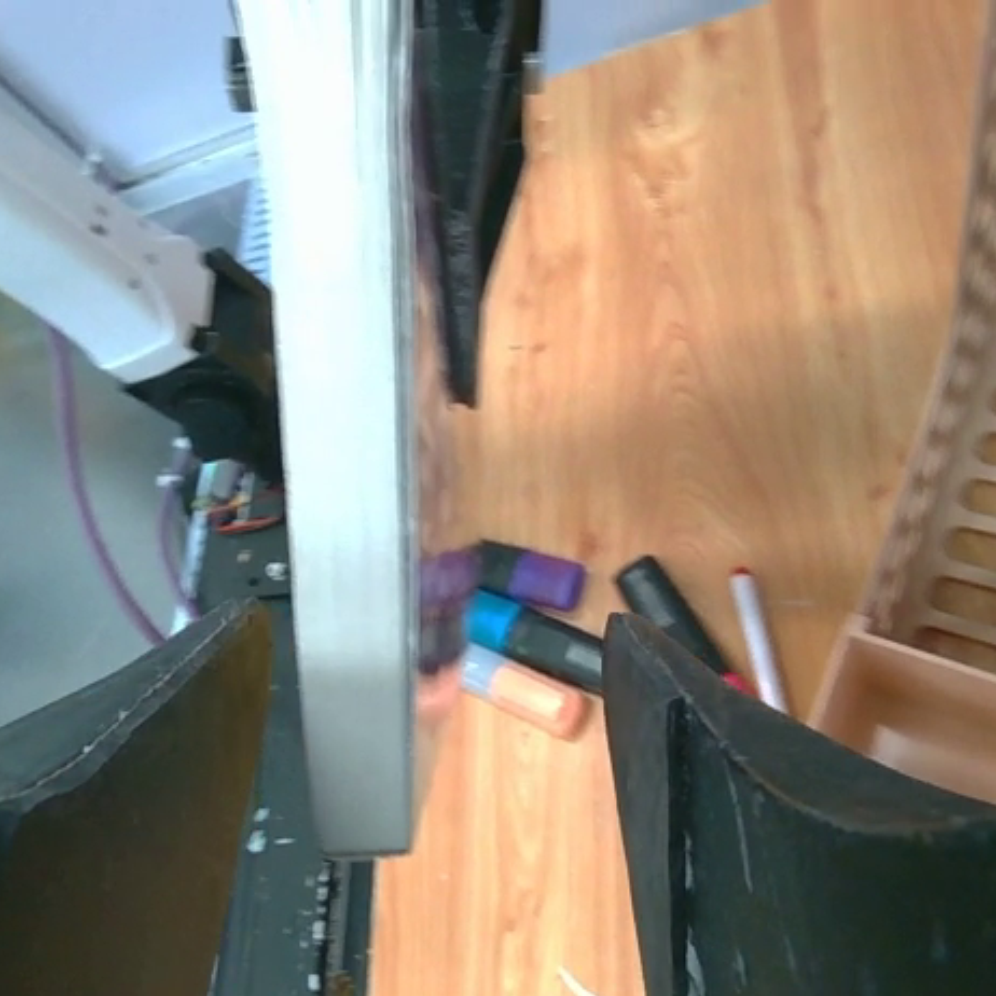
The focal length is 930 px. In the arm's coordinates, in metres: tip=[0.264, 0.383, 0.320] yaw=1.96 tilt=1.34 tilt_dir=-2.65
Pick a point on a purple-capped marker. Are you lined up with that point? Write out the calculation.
Purple-capped marker: pixel (527, 576)
Where the gripper would land if lowered vertically: (432, 624)
Error right in the picture: about -0.089 m, ignoring height (the point only appears right of the landing spot because of the viewpoint)
Error up in the picture: about 0.126 m
Picture right, in the arm's axes = (cos(yaw), sin(yaw)) = (cos(1.96), sin(1.96)) = (-0.379, 0.925)
Picture up, in the arm's axes = (-sin(yaw), cos(yaw)) = (-0.925, -0.379)
Move = error right * picture right + error up * picture up = -0.089 * (-0.379, 0.925) + 0.126 * (-0.925, -0.379) = (-0.083, -0.130) m
Target = tip + move = (0.264, 0.383) + (-0.083, -0.130) = (0.181, 0.253) m
Length of the move = sqrt((-0.083)^2 + (-0.130)^2) = 0.154 m
Lined up (within 0.02 m)? 0.154 >= 0.02, so no
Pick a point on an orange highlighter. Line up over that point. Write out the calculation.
Orange highlighter: pixel (544, 701)
Where the gripper would land if lowered vertically: (432, 624)
Error right in the picture: about -0.080 m, ignoring height (the point only appears right of the landing spot because of the viewpoint)
Error up in the picture: about 0.060 m, ignoring height (the point only appears below the landing spot because of the viewpoint)
Picture right, in the arm's axes = (cos(yaw), sin(yaw)) = (cos(1.96), sin(1.96)) = (-0.379, 0.925)
Picture up, in the arm's axes = (-sin(yaw), cos(yaw)) = (-0.925, -0.379)
Move = error right * picture right + error up * picture up = -0.080 * (-0.379, 0.925) + 0.060 * (-0.925, -0.379) = (-0.025, -0.097) m
Target = tip + move = (0.264, 0.383) + (-0.025, -0.097) = (0.239, 0.286) m
Length of the move = sqrt((-0.025)^2 + (-0.097)^2) = 0.100 m
Lined up before the move (within 0.02 m)? 0.100 >= 0.02, so no
